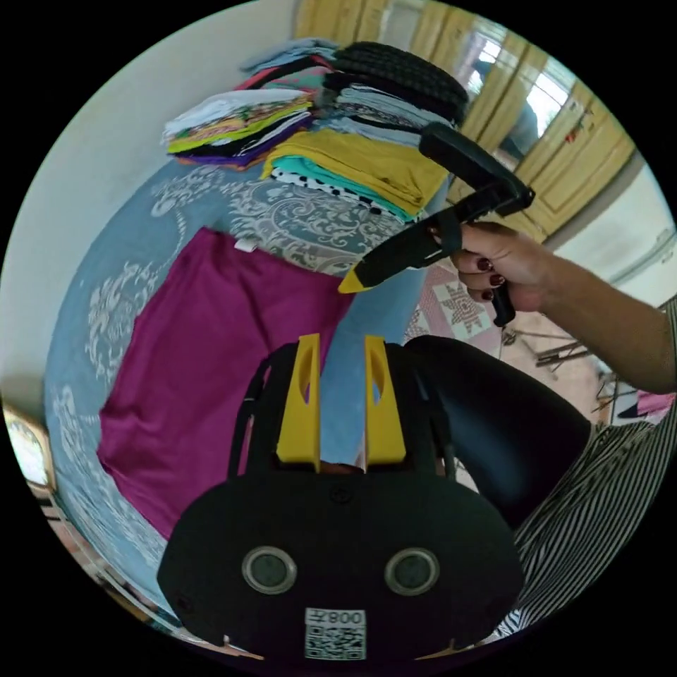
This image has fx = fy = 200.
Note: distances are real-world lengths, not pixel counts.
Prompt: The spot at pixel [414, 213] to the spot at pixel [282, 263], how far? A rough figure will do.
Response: 405 mm

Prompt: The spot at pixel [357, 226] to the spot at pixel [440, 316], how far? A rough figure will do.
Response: 1240 mm

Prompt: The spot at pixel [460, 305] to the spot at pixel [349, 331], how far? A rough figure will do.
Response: 1536 mm

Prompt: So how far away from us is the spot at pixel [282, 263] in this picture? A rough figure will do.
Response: 474 mm

